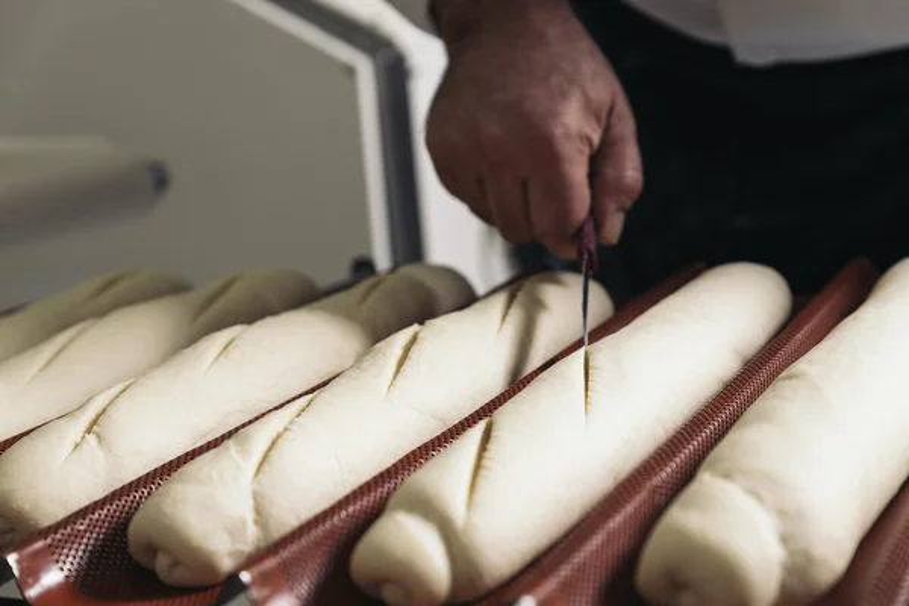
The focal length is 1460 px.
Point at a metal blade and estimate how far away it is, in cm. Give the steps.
Pixel: (587, 267)
Endpoints: (585, 350), (590, 215)
Size in pixels = √((590 - 585)² + (350 - 215)²) = 135 px
True size ≈ 6.9 cm
Distance from the camera = focal length · true size / size in pixels = 1460 · 6.9 / 135 = 74.6 cm
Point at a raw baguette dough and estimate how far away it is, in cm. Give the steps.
Pixel: (352, 427)
Endpoints: (138, 559), (597, 287)
Size in pixels = √((597 - 138)² + (559 - 287)²) = 534 px
True size ≈ 22.5 cm
Distance from the camera = focal length · true size / size in pixels = 1460 · 22.5 / 534 = 61.5 cm
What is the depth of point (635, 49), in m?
0.923
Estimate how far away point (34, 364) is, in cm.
71.1
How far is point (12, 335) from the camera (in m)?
0.780
